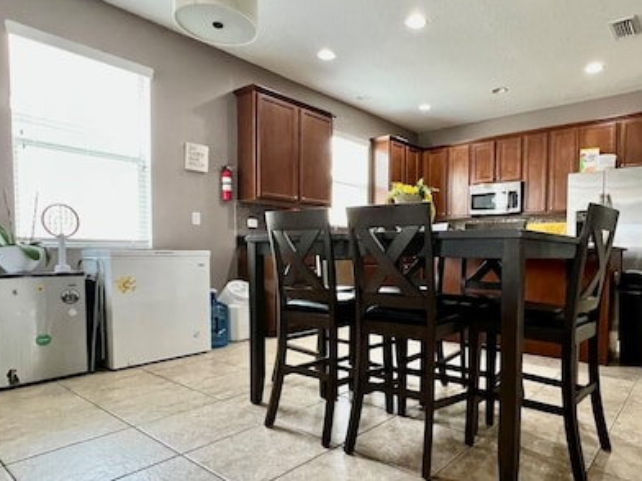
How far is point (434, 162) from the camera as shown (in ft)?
20.4

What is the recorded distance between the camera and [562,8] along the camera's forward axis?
3.07m

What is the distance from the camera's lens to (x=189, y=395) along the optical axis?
255 cm

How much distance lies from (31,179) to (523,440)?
356cm

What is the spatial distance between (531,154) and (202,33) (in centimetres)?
432

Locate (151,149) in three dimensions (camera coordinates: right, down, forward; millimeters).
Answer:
(-1338, -728, 3894)

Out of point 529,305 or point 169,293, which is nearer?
point 529,305

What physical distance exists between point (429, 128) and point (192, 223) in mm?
3966

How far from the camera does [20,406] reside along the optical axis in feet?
8.25

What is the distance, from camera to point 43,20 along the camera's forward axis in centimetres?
345

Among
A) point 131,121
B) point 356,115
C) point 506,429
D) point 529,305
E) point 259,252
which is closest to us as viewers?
point 506,429

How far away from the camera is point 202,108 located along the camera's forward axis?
4.20 metres

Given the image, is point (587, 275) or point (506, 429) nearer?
point (506, 429)

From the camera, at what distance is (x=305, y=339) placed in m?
3.99

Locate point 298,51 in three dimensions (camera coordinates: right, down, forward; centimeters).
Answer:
(-15, -175, 421)

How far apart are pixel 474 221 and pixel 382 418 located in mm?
4233

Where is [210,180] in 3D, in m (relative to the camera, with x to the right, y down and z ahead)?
(-0.96, -0.53, 4.24)

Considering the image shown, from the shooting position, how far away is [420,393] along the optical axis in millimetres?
1526

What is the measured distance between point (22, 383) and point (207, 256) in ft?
4.52

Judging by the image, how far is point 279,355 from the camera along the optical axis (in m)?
2.09

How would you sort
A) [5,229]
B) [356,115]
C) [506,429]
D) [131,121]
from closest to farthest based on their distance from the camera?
[506,429], [5,229], [131,121], [356,115]

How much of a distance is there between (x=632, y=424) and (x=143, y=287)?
3.19 m

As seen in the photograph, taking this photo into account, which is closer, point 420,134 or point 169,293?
point 169,293
